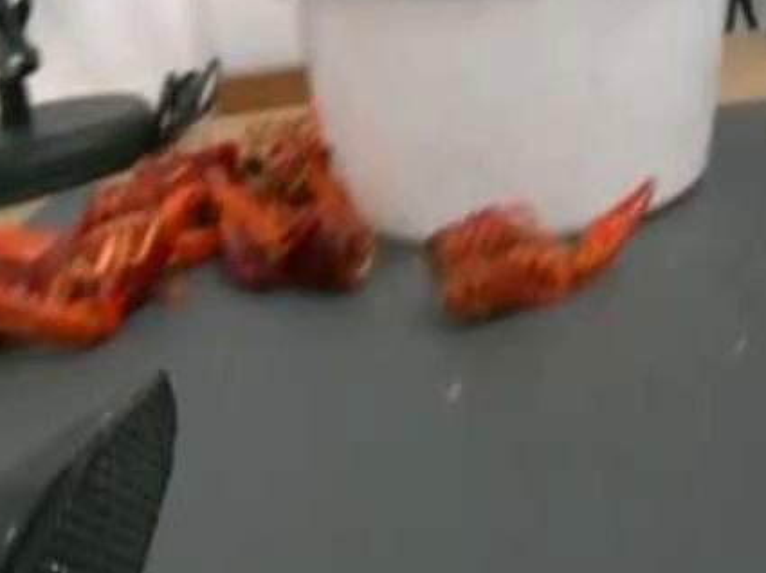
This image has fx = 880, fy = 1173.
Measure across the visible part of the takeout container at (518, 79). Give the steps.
True size ≈ 17.8 cm
Edge pixels: (315, 99), (718, 60)
Size in pixels = √((718 − 315)² + (99 − 60)²) = 405 px
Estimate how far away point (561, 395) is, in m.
0.266
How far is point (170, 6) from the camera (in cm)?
73.5
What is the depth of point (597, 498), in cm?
22.3
